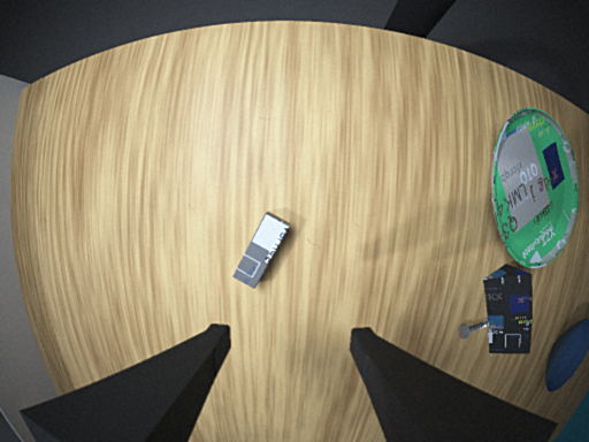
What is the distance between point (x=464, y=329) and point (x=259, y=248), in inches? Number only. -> 8
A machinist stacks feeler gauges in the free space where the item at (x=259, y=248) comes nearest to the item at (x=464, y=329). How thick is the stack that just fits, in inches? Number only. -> 8
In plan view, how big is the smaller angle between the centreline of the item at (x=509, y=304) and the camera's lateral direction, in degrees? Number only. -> 67
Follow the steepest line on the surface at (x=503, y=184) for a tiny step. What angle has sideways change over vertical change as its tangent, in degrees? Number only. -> 90
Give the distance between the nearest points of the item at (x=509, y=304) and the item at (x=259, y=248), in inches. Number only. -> 8
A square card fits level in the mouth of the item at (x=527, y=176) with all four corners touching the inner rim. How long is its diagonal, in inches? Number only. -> 6
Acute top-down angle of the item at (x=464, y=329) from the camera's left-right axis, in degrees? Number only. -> 8
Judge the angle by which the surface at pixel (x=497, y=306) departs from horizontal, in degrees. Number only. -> 49
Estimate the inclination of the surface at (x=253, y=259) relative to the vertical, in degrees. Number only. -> 90
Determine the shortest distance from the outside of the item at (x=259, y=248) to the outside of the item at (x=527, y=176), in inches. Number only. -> 7
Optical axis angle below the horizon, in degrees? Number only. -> 83
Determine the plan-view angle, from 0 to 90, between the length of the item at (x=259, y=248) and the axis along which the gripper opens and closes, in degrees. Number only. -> 63
